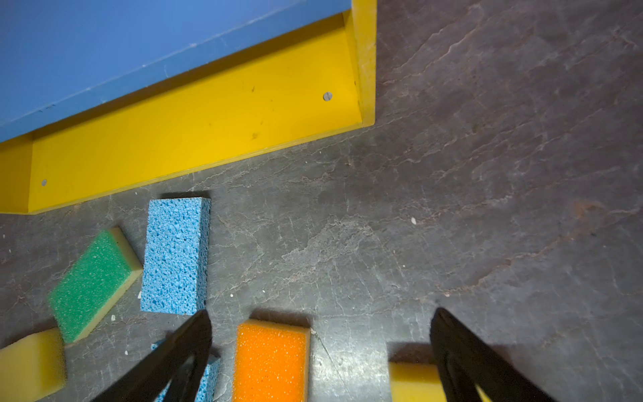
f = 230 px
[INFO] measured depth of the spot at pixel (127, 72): 12.4 centimetres
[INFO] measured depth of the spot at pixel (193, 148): 27.1 centimetres
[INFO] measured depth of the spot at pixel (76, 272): 28.0 centimetres
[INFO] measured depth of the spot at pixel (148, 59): 12.2 centimetres
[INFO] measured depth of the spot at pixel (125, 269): 26.5 centimetres
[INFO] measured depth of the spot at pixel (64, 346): 29.5 centimetres
